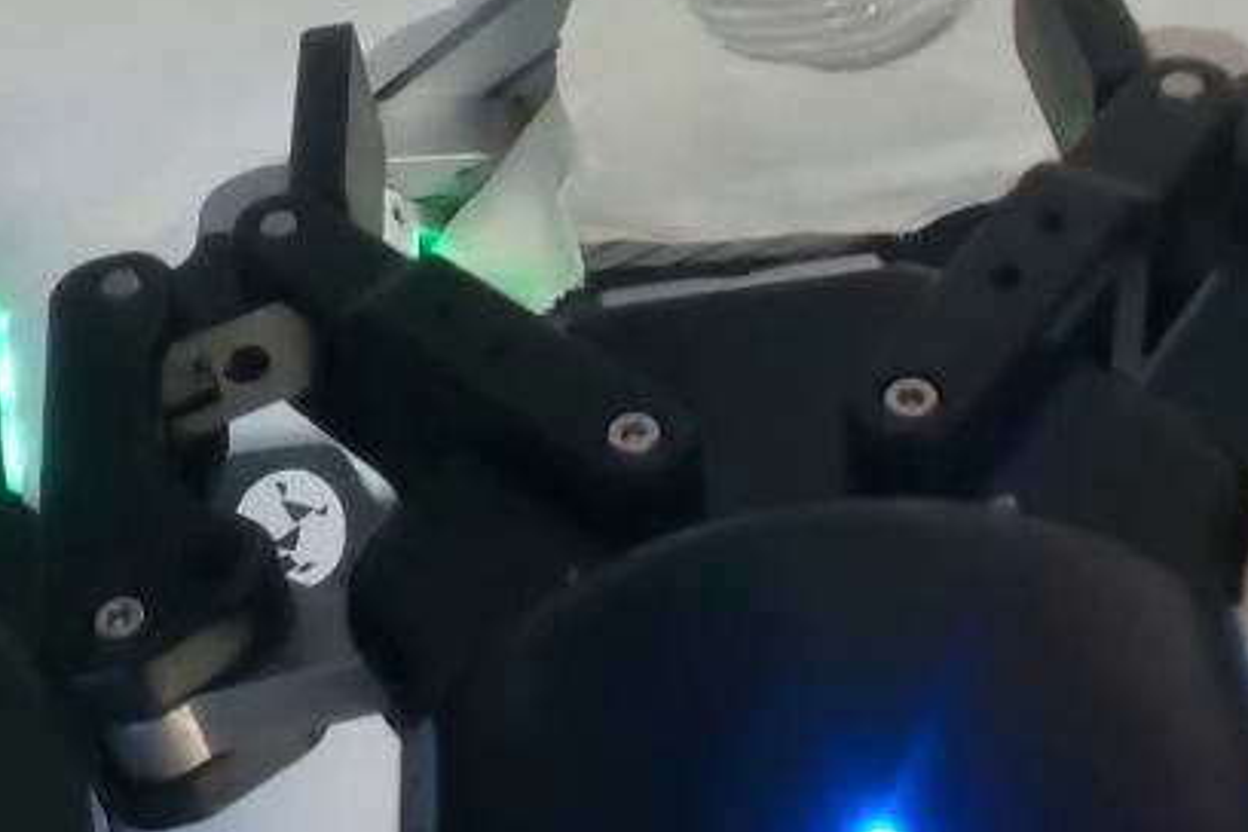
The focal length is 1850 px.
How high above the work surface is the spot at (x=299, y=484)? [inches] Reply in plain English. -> The spot at (x=299, y=484) is 4.4 in above the work surface.
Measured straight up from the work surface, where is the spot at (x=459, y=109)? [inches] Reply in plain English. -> The spot at (x=459, y=109) is 0.0 in above the work surface.
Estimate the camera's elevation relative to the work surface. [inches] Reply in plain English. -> The lens's height over the work surface is 6.1 in.
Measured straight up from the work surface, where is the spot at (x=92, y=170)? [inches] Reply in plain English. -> The spot at (x=92, y=170) is 0.7 in above the work surface.
